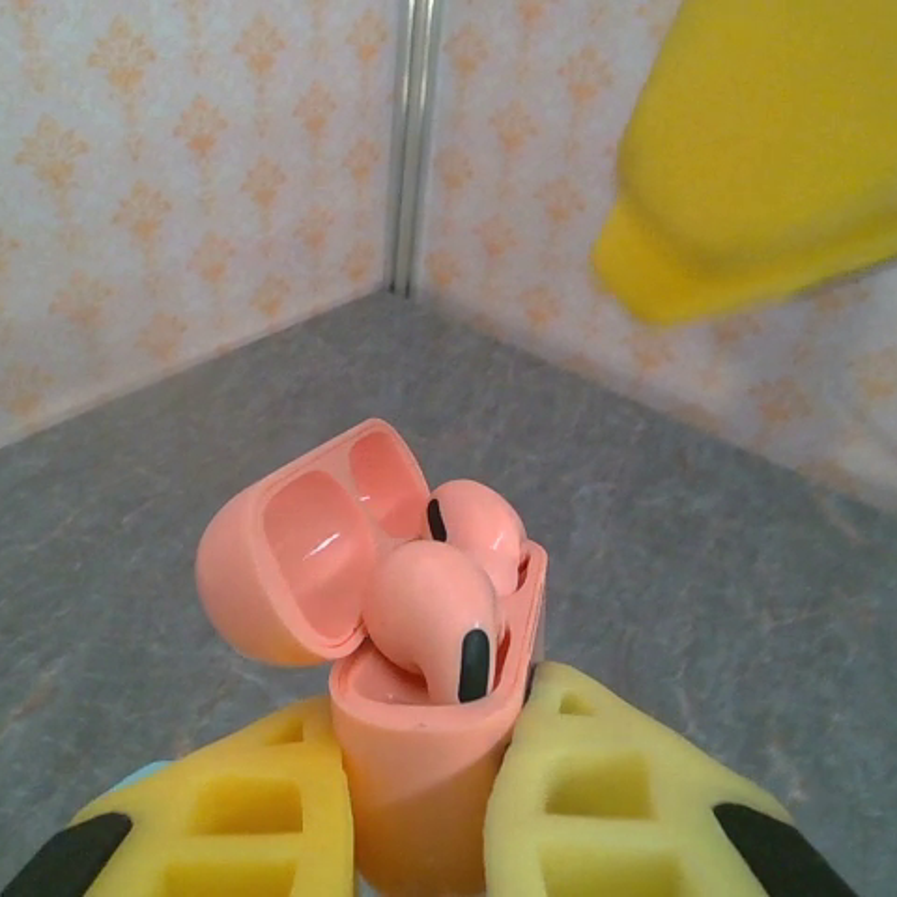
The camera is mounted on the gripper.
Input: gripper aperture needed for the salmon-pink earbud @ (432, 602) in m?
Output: 0.016
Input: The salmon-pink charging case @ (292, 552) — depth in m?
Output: 0.084
